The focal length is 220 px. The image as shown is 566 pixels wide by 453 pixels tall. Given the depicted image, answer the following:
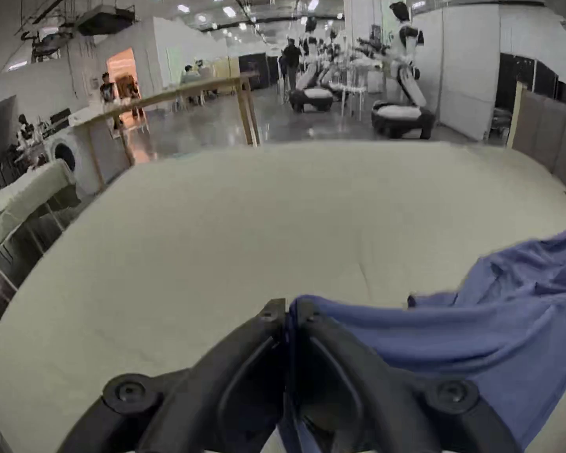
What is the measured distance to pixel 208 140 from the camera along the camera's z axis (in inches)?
107.19

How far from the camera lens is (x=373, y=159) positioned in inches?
27.21

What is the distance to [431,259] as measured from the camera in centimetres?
34.5

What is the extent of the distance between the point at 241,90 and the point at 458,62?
2774 mm

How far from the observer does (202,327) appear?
0.977 ft

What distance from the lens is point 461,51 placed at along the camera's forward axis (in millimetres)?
1571

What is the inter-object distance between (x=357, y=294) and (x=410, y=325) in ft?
0.310

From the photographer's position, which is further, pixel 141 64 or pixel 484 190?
pixel 141 64

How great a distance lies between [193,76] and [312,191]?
6229mm

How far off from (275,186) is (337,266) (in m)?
0.310

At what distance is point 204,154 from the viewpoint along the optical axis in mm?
868

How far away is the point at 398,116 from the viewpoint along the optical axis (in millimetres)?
1908

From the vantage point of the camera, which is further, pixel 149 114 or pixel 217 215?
pixel 149 114

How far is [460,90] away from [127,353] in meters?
3.544

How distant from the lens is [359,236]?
41.6cm

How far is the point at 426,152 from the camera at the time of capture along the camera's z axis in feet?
2.373

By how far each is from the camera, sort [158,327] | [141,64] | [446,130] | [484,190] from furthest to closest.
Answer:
[141,64] → [446,130] → [484,190] → [158,327]

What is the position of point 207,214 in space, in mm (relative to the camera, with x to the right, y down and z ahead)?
(-184, -26, 524)

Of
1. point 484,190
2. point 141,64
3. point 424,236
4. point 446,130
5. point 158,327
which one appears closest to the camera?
point 158,327

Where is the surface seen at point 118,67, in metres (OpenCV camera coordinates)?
(-5.168, -4.675, 4.433)

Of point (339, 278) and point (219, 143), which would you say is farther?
point (219, 143)

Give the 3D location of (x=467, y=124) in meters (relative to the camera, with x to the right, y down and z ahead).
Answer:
(2.351, -1.233, 1.998)

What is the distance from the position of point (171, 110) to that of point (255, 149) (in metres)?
6.324
